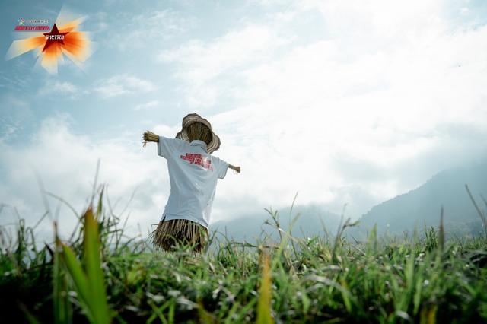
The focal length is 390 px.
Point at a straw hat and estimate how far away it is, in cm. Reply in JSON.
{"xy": [204, 122], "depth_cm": 380.6}
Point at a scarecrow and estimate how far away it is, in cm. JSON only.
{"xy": [188, 183], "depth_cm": 333.5}
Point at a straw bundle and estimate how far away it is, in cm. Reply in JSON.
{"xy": [179, 235], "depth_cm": 315.4}
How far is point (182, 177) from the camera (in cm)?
335.5
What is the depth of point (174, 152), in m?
3.417
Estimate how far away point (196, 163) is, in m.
3.485
